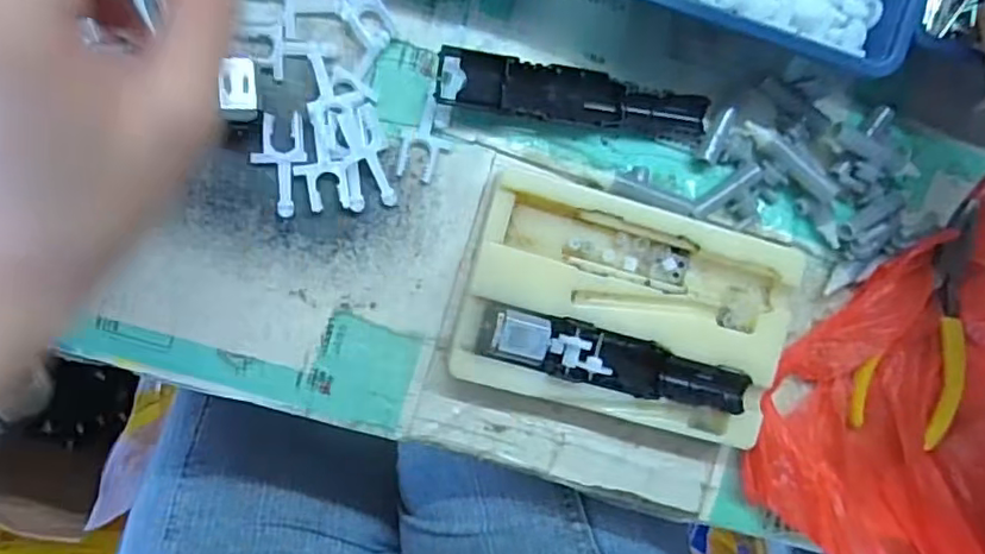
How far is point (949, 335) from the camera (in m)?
0.304
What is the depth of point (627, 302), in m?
0.274
